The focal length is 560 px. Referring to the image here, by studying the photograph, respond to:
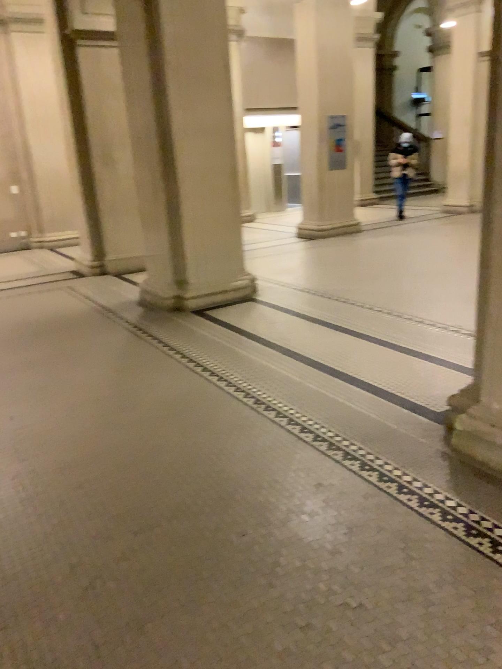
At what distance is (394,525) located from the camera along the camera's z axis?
233 centimetres

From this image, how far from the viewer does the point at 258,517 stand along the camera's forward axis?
2.44 metres

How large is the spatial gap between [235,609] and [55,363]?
10.0 feet

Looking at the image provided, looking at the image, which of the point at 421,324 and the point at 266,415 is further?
the point at 421,324

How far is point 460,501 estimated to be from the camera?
2436 millimetres

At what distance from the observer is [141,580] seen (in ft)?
6.93

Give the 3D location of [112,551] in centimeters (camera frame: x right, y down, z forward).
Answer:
(-56, 91, 228)

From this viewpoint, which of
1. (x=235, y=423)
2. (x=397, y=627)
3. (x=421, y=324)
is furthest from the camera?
(x=421, y=324)

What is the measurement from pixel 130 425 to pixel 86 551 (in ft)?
3.71

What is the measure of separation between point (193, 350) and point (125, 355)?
558mm

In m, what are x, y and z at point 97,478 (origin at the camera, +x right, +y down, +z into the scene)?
(-0.77, 0.76, 2.82)

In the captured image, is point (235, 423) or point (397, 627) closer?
point (397, 627)

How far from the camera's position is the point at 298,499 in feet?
8.37

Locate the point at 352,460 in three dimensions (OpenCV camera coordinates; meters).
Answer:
(0.52, 0.68, 2.84)

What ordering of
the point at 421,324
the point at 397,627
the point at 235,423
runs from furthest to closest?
1. the point at 421,324
2. the point at 235,423
3. the point at 397,627

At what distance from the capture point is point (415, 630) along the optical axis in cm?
182

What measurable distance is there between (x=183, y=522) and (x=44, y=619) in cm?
66

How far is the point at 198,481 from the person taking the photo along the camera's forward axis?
2746 millimetres

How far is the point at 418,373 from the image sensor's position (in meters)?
3.82

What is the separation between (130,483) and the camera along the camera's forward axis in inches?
109

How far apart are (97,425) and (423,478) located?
6.27ft

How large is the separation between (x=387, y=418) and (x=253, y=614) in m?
1.61

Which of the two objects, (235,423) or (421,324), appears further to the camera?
(421,324)
